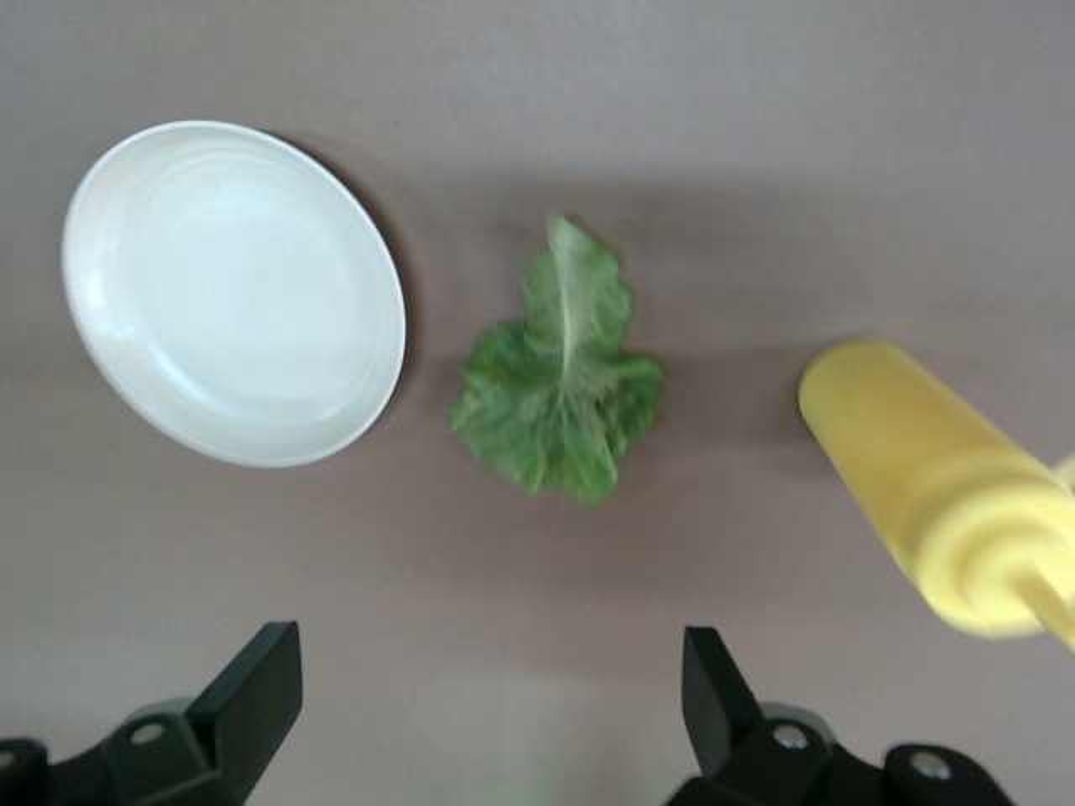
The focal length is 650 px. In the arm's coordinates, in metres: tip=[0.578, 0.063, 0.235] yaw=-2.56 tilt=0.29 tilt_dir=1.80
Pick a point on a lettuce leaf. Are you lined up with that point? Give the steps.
Lettuce leaf: pixel (560, 371)
Spot straight below the gripper: (558, 361)
Gap right in the picture: about 0.002 m
Gap up in the picture: about -0.006 m
Picture right, in the arm's axes = (cos(yaw), sin(yaw)) = (cos(-2.56), sin(-2.56)) = (-0.836, -0.549)
Picture up, in the arm's axes = (-sin(yaw), cos(yaw)) = (0.549, -0.836)
Move = gap right * picture right + gap up * picture up = 0.002 * (-0.836, -0.549) + (-0.006) * (0.549, -0.836) = (-0.005, 0.004) m
Goal = tip + move = (0.578, 0.063) + (-0.005, 0.004) = (0.573, 0.067) m
Length of the move = sqrt((-0.005)^2 + 0.004^2) = 0.006 m
Lined up (within 0.02 m)? 0.006 < 0.02, so yes
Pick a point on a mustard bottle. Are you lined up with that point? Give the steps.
Mustard bottle: pixel (933, 487)
Spot straight below the gripper: (558, 361)
Gap right in the picture: about 0.148 m
Gap up in the picture: about -0.003 m
Picture right, in the arm's axes = (cos(yaw), sin(yaw)) = (cos(-2.56), sin(-2.56)) = (-0.836, -0.549)
Picture up, in the arm's axes = (-sin(yaw), cos(yaw)) = (0.549, -0.836)
Move = gap right * picture right + gap up * picture up = 0.148 * (-0.836, -0.549) + (-0.003) * (0.549, -0.836) = (-0.125, -0.079) m
Goal = tip + move = (0.578, 0.063) + (-0.125, -0.079) = (0.453, -0.016) m
Length of the move = sqrt((-0.125)^2 + (-0.079)^2) = 0.148 m
Lined up (within 0.02 m)? 0.148 >= 0.02, so no
